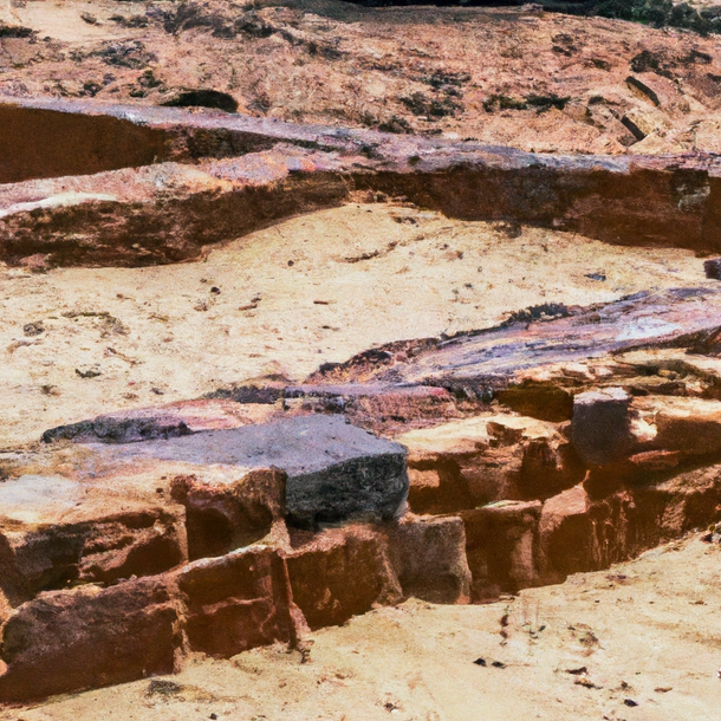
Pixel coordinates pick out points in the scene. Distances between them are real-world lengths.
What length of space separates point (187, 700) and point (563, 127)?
305 inches

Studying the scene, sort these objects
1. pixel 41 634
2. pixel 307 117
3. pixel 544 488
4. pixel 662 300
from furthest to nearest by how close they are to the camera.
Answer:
pixel 307 117 > pixel 662 300 > pixel 544 488 > pixel 41 634

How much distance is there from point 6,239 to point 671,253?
340 cm

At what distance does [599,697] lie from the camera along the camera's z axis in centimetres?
307

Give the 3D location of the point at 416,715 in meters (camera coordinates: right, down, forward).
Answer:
(0.12, 0.77, 2.95)

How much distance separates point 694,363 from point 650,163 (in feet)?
10.5

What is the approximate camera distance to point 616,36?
11.9 metres

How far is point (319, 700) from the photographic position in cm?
300

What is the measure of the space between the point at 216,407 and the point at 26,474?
0.83 m

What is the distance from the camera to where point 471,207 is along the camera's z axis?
7.37 metres

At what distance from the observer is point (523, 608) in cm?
360

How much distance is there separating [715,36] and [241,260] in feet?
23.2

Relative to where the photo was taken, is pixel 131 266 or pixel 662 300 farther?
pixel 131 266

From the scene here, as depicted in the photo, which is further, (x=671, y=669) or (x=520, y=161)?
(x=520, y=161)

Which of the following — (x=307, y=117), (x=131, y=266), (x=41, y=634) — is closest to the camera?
(x=41, y=634)

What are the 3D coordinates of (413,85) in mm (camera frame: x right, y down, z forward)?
(398, -2095, 10380)

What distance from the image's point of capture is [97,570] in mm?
3113

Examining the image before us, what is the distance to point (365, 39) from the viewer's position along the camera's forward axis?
11.3m

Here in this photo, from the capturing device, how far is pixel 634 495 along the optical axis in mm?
4023

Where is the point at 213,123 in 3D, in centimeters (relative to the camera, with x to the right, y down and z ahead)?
(-87, -140, 797)

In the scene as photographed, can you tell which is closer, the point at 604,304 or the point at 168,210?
the point at 604,304

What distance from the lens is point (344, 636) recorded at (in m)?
3.33

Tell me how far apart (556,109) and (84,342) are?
5.63m
